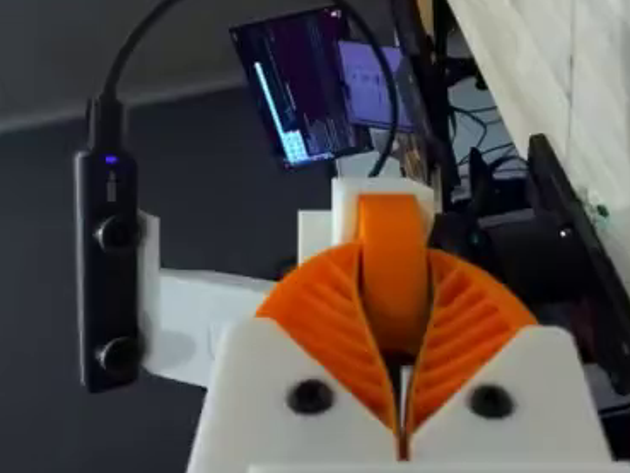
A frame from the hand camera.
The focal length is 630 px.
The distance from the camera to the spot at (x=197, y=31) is 324.0 cm.
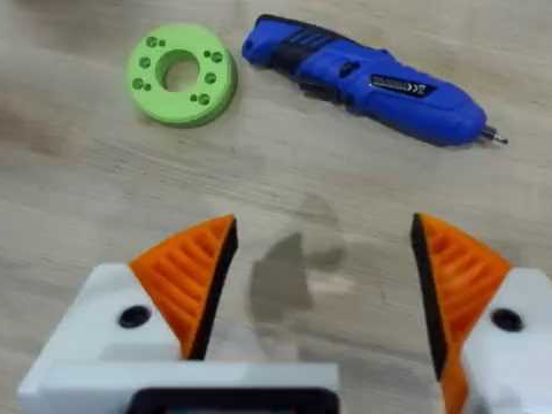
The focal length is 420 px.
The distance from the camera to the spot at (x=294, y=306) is 34.6 cm.
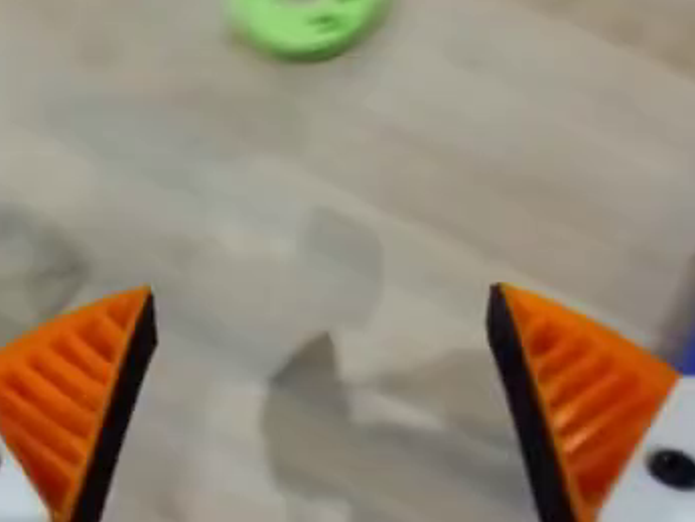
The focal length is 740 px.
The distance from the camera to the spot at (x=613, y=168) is 41.7 cm.
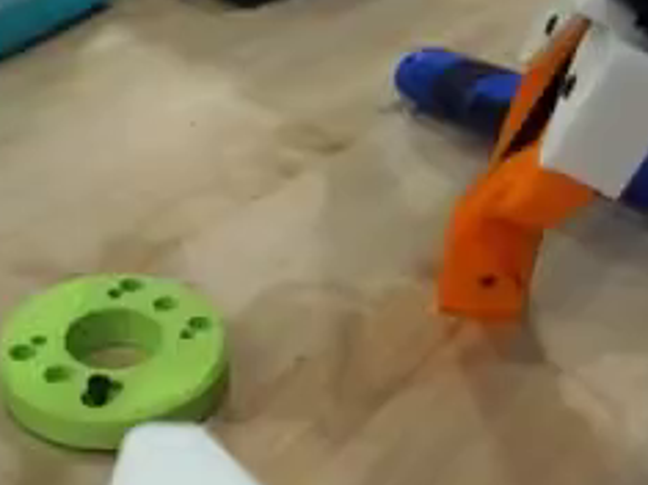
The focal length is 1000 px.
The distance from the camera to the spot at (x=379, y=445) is 39.1 cm.
